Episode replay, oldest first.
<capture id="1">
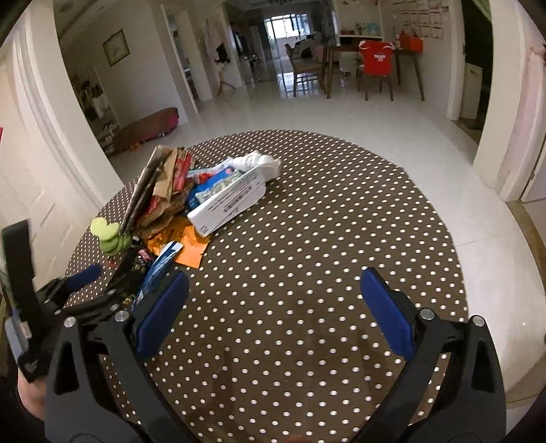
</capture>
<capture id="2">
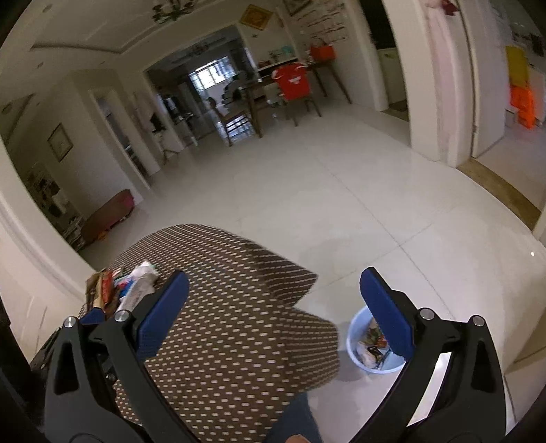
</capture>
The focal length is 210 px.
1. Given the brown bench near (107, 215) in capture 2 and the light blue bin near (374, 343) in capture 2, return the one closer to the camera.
The light blue bin
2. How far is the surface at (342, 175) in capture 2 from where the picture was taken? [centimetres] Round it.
About 149 centimetres
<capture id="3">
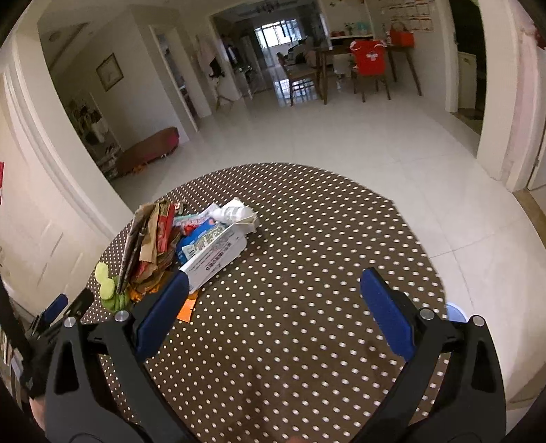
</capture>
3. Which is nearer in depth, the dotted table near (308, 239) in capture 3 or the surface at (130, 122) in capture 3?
The dotted table near (308, 239) in capture 3
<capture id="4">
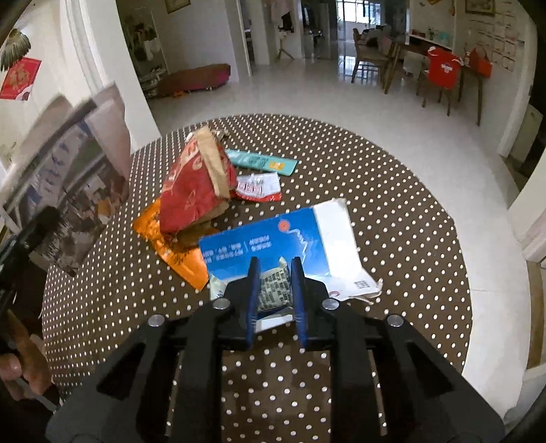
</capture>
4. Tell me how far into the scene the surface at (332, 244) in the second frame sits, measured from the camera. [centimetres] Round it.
About 110 centimetres
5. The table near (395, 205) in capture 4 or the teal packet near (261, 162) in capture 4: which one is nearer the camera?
The table
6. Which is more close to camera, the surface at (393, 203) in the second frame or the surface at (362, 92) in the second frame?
The surface at (393, 203) in the second frame
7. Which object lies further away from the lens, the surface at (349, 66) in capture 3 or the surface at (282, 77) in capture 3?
The surface at (282, 77) in capture 3
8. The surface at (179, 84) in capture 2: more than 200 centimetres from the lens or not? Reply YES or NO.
YES
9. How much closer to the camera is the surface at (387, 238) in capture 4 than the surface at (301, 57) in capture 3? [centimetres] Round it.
329 centimetres
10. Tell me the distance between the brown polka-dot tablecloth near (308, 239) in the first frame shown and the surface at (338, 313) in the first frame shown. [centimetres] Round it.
About 8 centimetres
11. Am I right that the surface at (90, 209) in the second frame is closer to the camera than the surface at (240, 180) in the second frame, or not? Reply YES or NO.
NO
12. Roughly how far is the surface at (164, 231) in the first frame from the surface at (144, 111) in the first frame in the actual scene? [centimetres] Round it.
About 330 centimetres
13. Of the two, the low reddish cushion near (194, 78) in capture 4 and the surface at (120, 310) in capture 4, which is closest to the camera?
The surface at (120, 310) in capture 4
